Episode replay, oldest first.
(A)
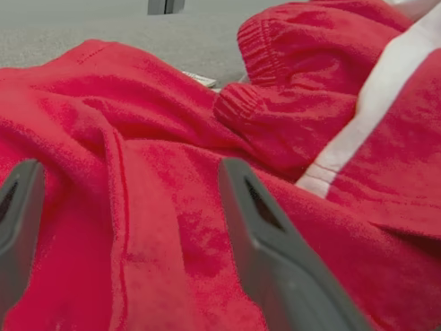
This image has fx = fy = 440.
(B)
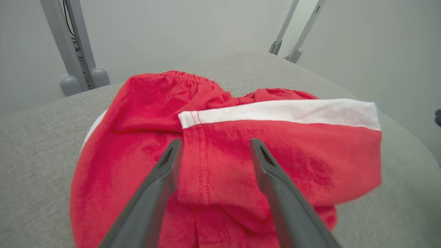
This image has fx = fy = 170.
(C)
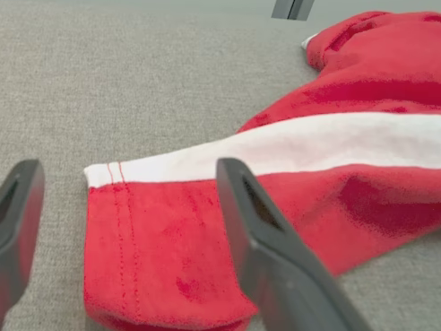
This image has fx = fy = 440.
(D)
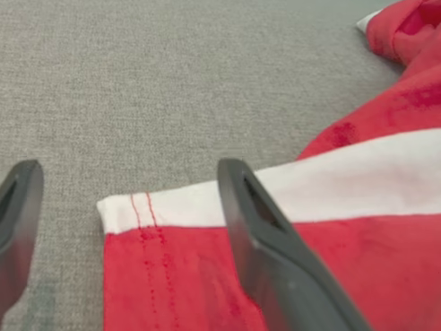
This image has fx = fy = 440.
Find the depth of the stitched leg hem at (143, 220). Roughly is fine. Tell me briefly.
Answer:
The stitched leg hem at (143, 220) sits about 139 millimeters away.
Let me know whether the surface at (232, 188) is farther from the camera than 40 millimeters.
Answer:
yes
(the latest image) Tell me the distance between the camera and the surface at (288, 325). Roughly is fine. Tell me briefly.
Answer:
The camera is 73 millimeters from the surface at (288, 325).
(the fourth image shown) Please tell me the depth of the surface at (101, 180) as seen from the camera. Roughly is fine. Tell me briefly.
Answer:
Looks like 160 millimeters.
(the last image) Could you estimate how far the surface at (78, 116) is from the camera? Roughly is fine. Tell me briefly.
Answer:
It's roughly 182 millimeters from the lens.
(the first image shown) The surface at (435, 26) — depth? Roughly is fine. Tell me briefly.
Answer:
I'd estimate 197 millimeters.
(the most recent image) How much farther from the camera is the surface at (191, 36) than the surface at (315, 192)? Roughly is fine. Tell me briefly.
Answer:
Just about 111 millimeters.
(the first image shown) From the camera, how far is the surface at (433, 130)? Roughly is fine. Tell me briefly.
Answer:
It's roughly 177 millimeters from the lens.
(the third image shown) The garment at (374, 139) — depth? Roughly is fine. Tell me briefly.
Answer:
Depth: 203 millimeters.
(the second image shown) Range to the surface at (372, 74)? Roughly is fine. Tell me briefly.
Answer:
About 600 millimeters.
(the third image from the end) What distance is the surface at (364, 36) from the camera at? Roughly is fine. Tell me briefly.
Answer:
The depth is 572 millimeters.
